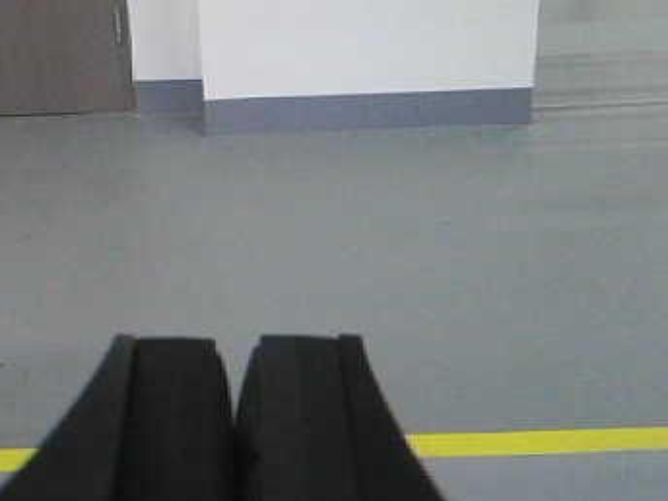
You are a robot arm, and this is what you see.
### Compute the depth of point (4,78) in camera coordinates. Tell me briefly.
2.91 meters from the camera.

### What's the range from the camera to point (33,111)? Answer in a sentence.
It's roughly 2.96 meters from the lens.

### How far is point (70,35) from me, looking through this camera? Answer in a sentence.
It's roughly 2.86 meters from the lens.

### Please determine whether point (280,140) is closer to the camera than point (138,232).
no

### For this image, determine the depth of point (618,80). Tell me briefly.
2.93 meters.

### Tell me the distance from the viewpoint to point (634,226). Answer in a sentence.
It's roughly 2.24 meters from the lens.

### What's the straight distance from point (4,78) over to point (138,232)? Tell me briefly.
About 1.03 meters, straight-line.

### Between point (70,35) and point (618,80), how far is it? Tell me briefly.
Roughly 1.66 meters.

